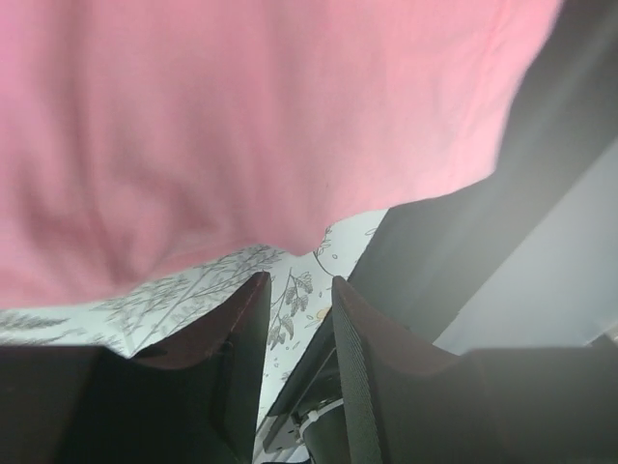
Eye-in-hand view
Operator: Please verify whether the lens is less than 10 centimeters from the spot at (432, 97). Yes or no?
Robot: no
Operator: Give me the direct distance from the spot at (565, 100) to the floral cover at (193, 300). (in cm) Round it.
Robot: approx. 19 centimeters
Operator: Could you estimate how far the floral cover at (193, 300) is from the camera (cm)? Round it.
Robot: approx. 18 centimeters
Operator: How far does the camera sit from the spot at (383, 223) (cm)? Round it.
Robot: approx. 18 centimeters
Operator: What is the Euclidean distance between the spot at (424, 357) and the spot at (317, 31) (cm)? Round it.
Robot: approx. 9 centimeters
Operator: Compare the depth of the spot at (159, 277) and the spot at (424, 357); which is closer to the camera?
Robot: the spot at (424, 357)
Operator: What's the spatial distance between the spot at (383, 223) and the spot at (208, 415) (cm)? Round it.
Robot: approx. 14 centimeters
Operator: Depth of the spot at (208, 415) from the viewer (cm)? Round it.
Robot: approx. 6 centimeters
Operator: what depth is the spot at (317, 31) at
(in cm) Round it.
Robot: approx. 11 centimeters
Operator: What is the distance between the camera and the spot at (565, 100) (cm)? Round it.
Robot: approx. 17 centimeters
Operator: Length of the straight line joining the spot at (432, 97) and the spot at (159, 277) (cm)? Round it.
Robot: approx. 13 centimeters
